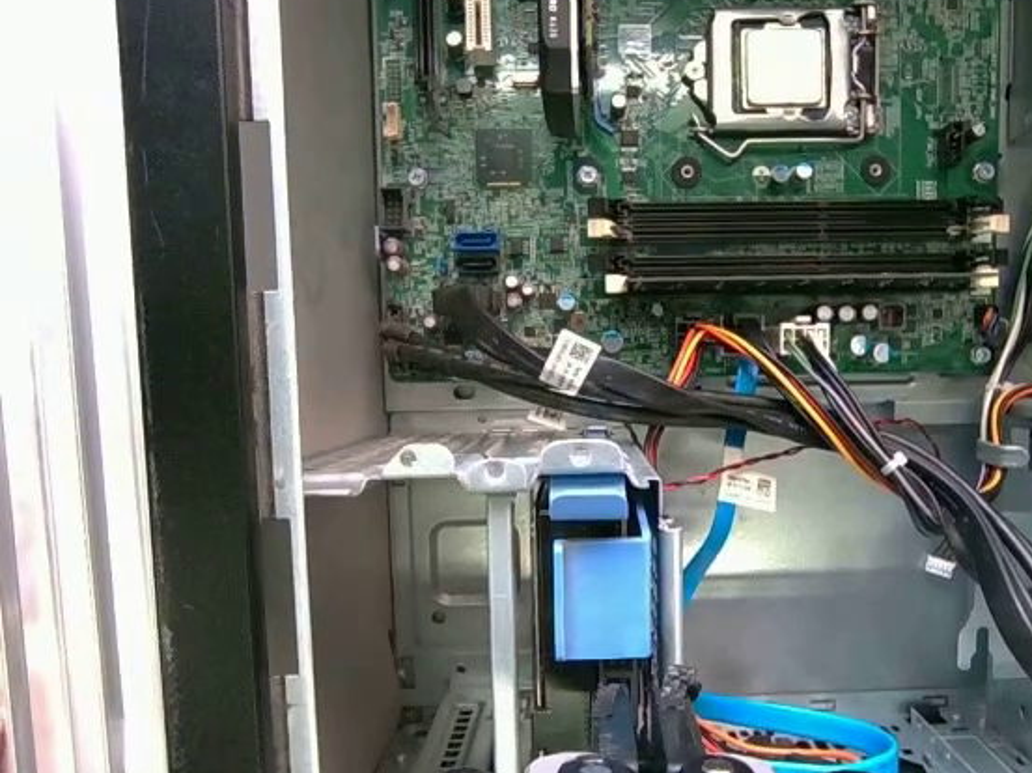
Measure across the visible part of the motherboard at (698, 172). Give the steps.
Actual size: about 24.1 cm
Endpoints: (379, 172), (997, 172)
Size in pixels = 997 - 379 = 618 px
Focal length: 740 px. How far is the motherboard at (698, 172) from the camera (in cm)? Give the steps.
Depth = focal length * actual size / size in pixels = 740 * 24.1 / 618 = 28.9 cm
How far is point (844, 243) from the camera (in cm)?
28.8
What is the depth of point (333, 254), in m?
0.233
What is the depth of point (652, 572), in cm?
16.3
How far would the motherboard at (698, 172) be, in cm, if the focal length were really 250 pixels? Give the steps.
Depth = focal length * actual size / size in pixels = 250 * 24.1 / 618 = 9.7 cm
